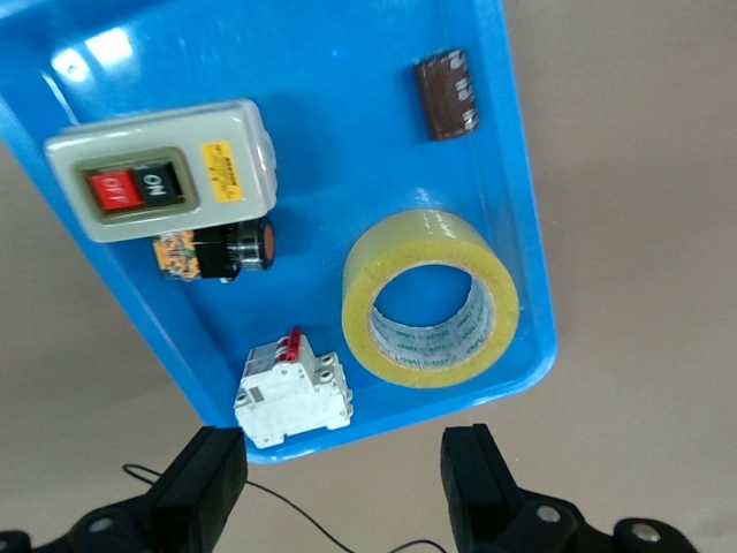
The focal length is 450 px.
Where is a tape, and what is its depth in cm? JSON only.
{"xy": [431, 301], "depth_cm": 33.0}
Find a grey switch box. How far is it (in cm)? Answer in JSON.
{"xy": [160, 171], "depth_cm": 21.9}
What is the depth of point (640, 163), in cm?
28.9
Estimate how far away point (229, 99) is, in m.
0.24
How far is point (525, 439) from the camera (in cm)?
40.6
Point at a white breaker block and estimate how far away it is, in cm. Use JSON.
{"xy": [290, 396], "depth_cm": 31.4}
